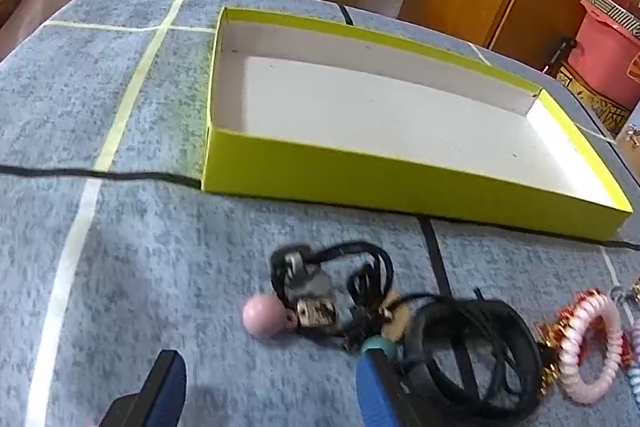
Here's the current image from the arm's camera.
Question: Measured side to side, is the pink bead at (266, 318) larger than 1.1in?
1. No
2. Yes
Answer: 1

